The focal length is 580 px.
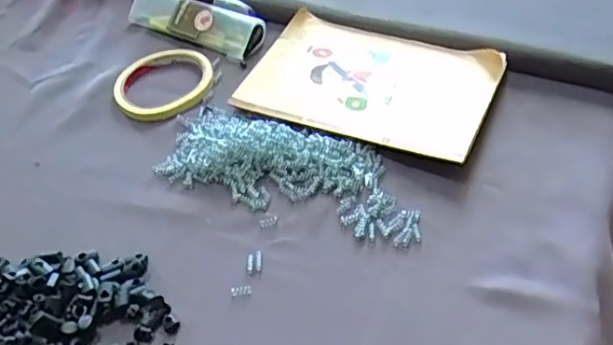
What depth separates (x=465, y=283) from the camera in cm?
37.9

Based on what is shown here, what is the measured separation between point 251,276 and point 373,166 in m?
0.130

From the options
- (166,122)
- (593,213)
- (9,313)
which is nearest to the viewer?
(9,313)

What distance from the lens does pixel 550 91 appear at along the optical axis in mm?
512

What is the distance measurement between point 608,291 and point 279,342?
21.3cm

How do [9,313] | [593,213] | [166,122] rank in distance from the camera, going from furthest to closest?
[166,122] > [593,213] > [9,313]

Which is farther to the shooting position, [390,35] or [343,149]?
[390,35]

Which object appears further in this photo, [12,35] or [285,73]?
[12,35]

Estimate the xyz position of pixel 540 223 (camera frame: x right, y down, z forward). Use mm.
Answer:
(166, 36, 411)

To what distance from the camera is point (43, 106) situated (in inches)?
20.97

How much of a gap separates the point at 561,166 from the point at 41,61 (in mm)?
506

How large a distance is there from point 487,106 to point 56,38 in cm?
45.6

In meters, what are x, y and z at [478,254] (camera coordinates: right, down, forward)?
(0.117, 0.056, 0.394)

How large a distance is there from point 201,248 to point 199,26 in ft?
0.891

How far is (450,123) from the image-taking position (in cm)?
46.7

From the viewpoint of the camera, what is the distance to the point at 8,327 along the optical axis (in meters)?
0.361

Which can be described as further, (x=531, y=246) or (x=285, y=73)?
(x=285, y=73)

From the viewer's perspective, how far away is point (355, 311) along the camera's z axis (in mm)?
369

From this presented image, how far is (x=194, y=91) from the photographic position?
1.737 ft

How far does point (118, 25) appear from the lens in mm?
635

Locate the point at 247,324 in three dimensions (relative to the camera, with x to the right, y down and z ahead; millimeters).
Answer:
(-38, 97, 369)

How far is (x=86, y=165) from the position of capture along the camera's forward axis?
0.480m

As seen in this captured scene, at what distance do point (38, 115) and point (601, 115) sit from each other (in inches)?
19.45
